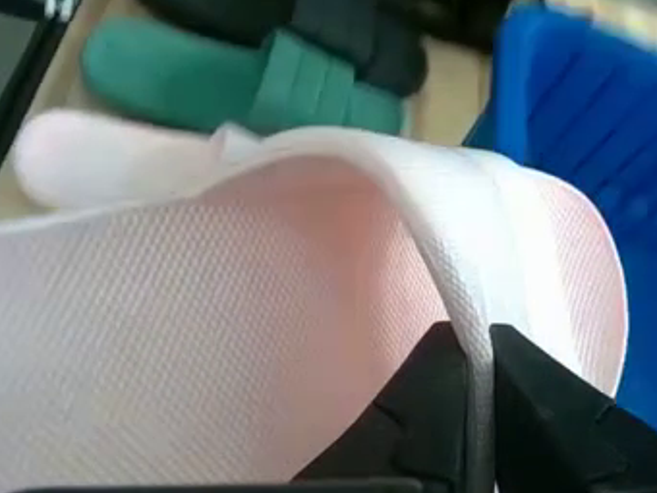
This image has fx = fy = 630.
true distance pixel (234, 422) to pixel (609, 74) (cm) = 39.1
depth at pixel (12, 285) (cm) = 13.8
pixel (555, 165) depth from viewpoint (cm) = 50.2
